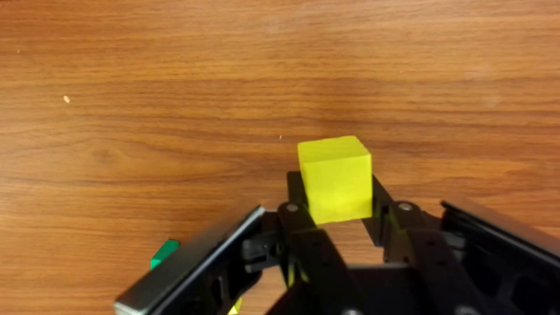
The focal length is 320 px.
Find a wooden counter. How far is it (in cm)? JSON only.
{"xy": [175, 65], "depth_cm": 23.4}
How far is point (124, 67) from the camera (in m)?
0.238
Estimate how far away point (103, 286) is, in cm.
29.1
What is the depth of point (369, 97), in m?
0.223
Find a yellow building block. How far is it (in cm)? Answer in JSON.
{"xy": [337, 179], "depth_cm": 14.2}
